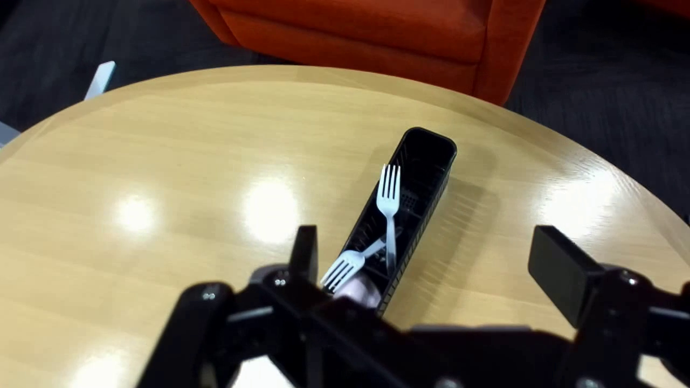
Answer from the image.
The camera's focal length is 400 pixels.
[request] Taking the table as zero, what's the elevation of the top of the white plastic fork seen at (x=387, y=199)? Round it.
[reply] 5 inches
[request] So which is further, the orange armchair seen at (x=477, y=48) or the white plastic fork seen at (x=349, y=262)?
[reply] The orange armchair
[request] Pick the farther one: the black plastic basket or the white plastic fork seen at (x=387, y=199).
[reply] The black plastic basket
